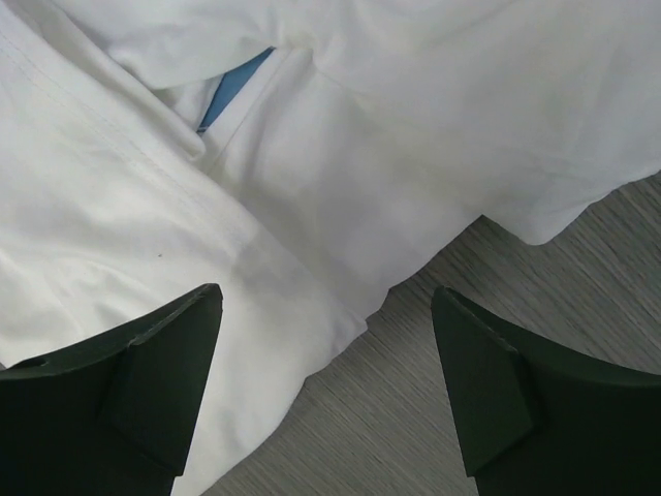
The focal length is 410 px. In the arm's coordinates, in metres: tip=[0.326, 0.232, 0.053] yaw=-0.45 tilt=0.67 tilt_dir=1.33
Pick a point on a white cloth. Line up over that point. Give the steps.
White cloth: pixel (396, 121)
Going straight down, the gripper lands at: (338, 270)
Offset right in the picture ≈ 0.023 m
Offset up in the picture ≈ 0.063 m
Picture right, in the arm's axes = (cos(yaw), sin(yaw)) = (cos(-0.45), sin(-0.45)) = (0.900, -0.435)
Picture up, in the arm's axes = (-sin(yaw), cos(yaw)) = (0.435, 0.900)
Move = offset right * picture right + offset up * picture up = 0.023 * (0.900, -0.435) + 0.063 * (0.435, 0.900) = (0.048, 0.047) m
Target = tip + move = (0.326, 0.232) + (0.048, 0.047) = (0.374, 0.279) m
Length of the move = sqrt(0.048^2 + 0.047^2) = 0.067 m
Already lined up (within 0.02 m)? 0.067 >= 0.02, so no
